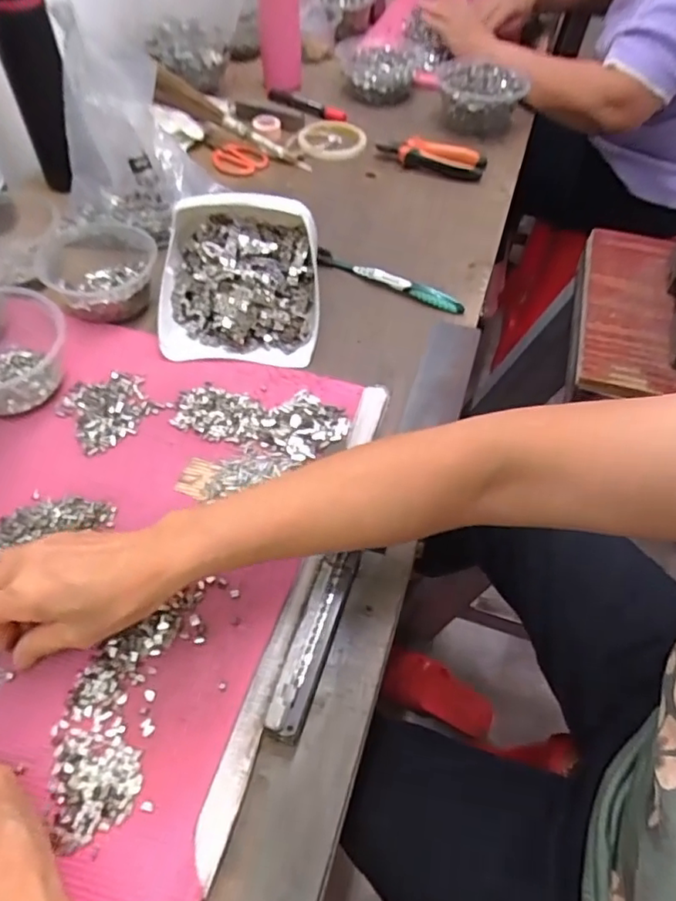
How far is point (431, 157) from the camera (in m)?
0.797
